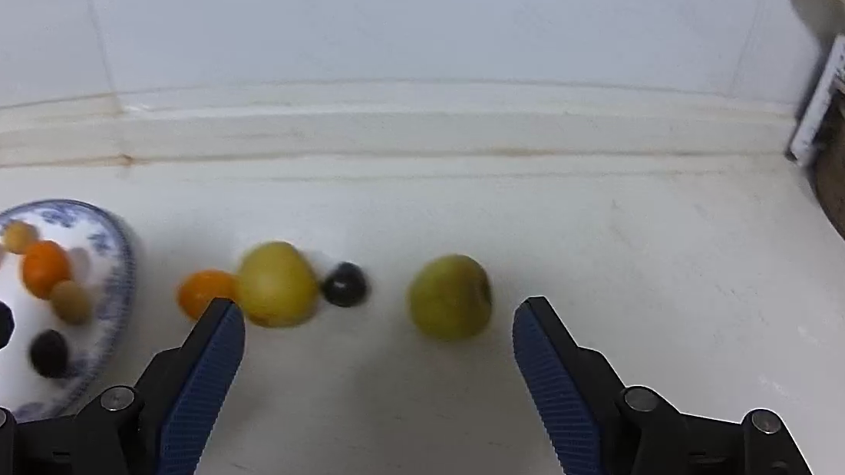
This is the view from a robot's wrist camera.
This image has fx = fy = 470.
need width of the green apple at (450, 298)
Give it in centimetres.
4.6
Of the two, the blue-patterned white plate at (111, 262) and the yellow apple at (278, 285), which is closest to the camera?
yellow apple
Work out how far the dark plum at (345, 282) is from the green apple at (450, 298). Give it in centimetres.
6.5
Tell me the distance between the camera and the dark plum at (345, 282). Give it in centimetres.
27.0
